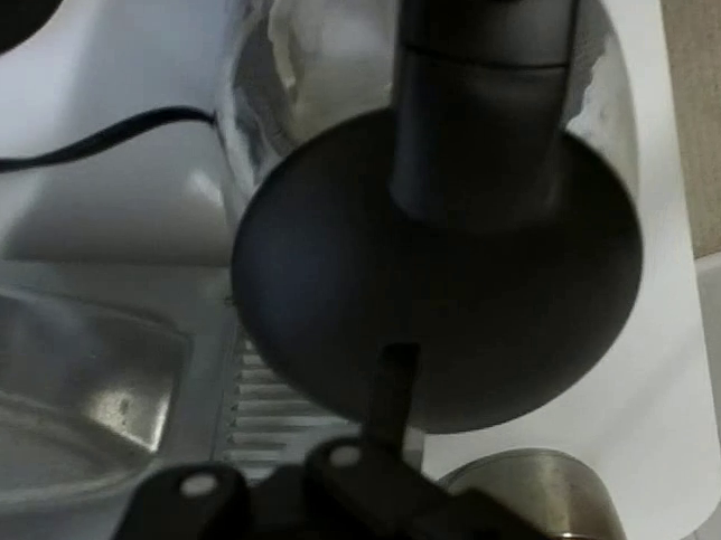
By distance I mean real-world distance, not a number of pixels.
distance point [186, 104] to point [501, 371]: 241 mm
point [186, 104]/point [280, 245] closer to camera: point [280, 245]
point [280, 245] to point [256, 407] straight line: 173 mm
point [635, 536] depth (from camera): 599 mm
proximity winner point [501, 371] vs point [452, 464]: point [501, 371]
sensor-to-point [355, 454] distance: 117 mm
